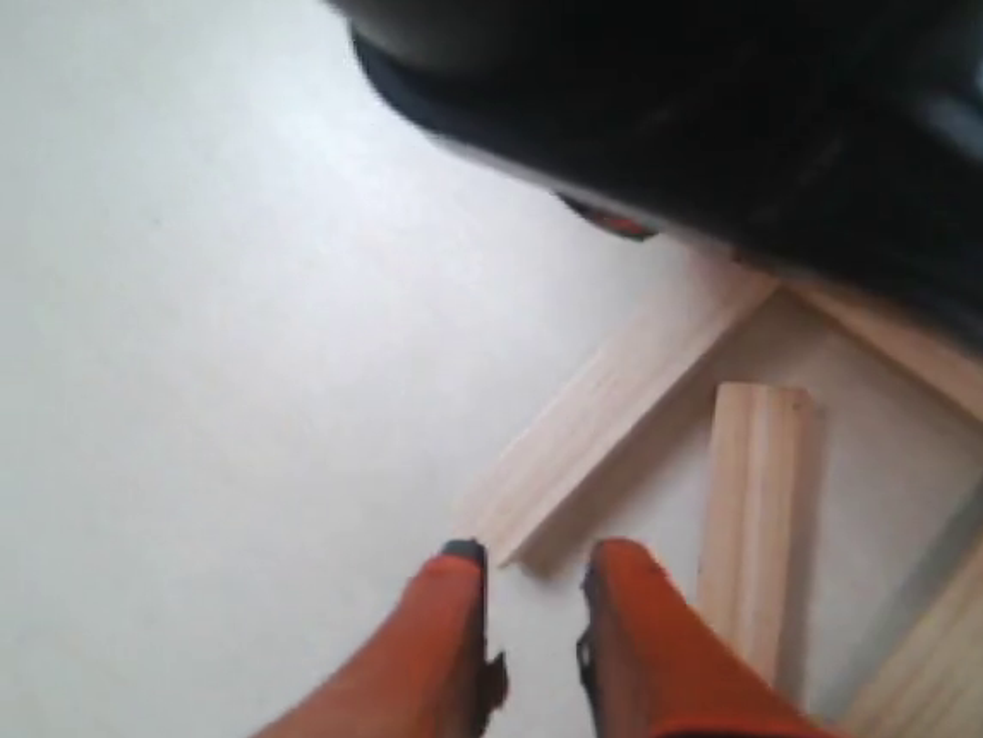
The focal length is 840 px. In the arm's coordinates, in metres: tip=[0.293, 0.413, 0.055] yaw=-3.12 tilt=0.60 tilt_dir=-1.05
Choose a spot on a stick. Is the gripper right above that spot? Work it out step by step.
Stick: pixel (760, 424)
Spot straight below the gripper: (632, 571)
Offset right in the image ≈ 0.028 m
Offset up in the image ≈ 0.031 m
Image right, in the arm's axes = (cos(yaw), sin(yaw)) = (cos(-3.12), sin(-3.12)) = (-1.000, -0.022)
Image up, in the arm's axes = (-sin(yaw), cos(yaw)) = (0.022, -1.000)
Move = offset right · image right + offset up · image up = 0.028 · (-1.000, -0.022) + 0.031 · (0.022, -1.000) = (-0.027, -0.032) m
Target = tip + move = (0.293, 0.413) + (-0.027, -0.032) = (0.266, 0.381) m
Length of the move = √((-0.027)² + (-0.032)²) = 0.042 m
Lined up (within 0.02 m)? 0.042 ≥ 0.02, so no
